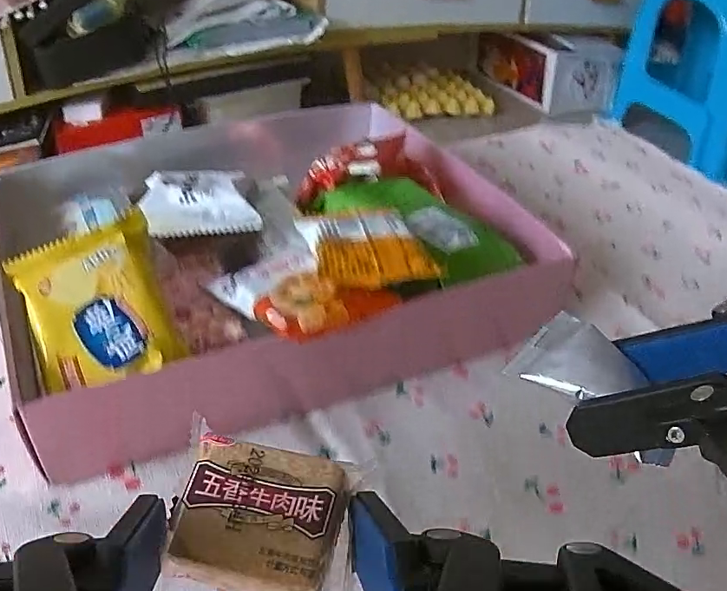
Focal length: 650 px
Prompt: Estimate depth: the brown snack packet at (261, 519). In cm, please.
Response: About 14.1 cm

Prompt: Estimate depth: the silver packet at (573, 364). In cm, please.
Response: About 19.5 cm

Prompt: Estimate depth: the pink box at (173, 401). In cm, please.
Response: About 22.1 cm

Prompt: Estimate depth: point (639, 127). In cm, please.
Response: About 143.7 cm

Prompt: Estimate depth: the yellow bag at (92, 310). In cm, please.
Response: About 23.1 cm

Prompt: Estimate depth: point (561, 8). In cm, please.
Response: About 132.9 cm

